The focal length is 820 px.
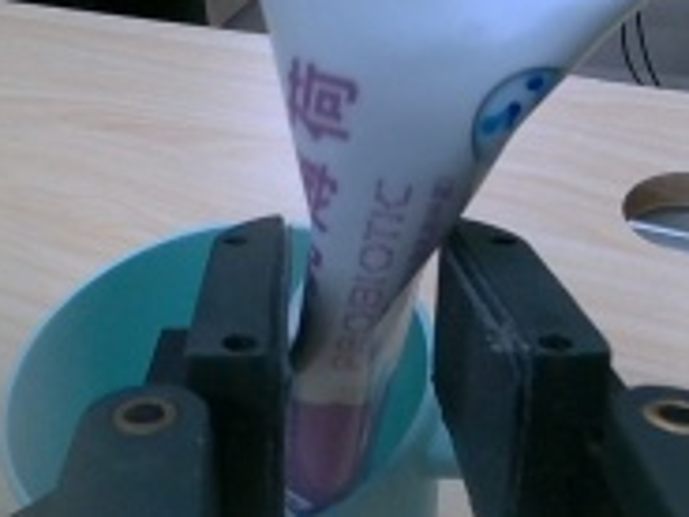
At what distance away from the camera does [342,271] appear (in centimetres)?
8.6

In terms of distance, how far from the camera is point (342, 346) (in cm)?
9.3

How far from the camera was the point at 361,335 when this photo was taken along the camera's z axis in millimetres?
92

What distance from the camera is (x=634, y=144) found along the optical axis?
0.364 m

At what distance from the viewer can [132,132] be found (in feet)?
1.408

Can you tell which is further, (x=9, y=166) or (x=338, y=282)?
(x=9, y=166)

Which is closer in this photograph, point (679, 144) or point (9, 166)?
point (679, 144)

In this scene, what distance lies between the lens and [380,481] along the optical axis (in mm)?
126

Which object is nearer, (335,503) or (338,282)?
(338,282)

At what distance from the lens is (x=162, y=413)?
70mm

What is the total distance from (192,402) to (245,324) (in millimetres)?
11

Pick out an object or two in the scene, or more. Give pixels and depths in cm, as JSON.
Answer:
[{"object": "teal mug", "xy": [65, 365], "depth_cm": 17.8}]

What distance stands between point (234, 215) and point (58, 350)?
0.628ft

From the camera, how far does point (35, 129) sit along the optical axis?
44.8 centimetres

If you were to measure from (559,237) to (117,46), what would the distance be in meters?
0.324

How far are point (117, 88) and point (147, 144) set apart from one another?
0.242ft

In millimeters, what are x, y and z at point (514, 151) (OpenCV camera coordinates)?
(76, -48, 372)

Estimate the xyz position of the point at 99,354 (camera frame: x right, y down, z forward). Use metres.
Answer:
(-0.058, 0.022, 0.187)
